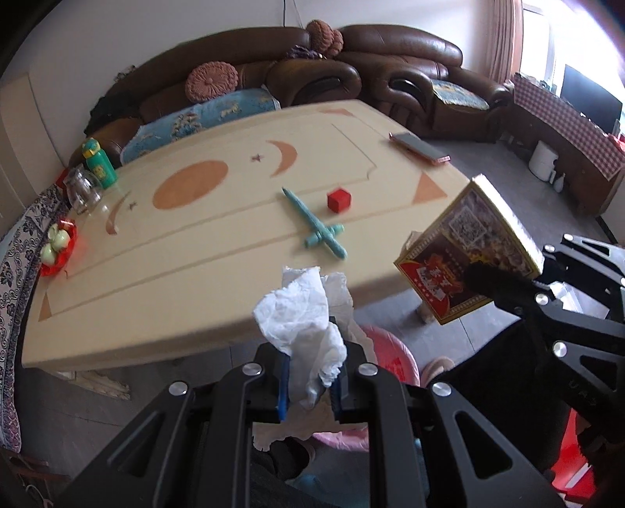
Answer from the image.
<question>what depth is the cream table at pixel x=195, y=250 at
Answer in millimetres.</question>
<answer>About 380 millimetres</answer>
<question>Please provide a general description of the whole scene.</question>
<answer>A cream table with inlaid decorative shapes stands in a living room furnished with brown sofas. Several small items rest on the table, and black grippers in the foreground hold a crumpled white material and a patterned box. A window and a dark screen are visible on the right.</answer>
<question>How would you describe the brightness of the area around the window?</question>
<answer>Very bright and overexposed.</answer>
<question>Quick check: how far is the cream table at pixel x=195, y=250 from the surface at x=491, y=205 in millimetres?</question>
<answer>About 406 millimetres</answer>
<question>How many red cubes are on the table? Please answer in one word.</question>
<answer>One</answer>
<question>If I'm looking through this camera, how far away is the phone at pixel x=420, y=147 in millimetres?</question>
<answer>About 510 millimetres</answer>
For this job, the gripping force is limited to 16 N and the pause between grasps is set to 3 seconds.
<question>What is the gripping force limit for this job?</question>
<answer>The gripping force is limited to 16 N.</answer>
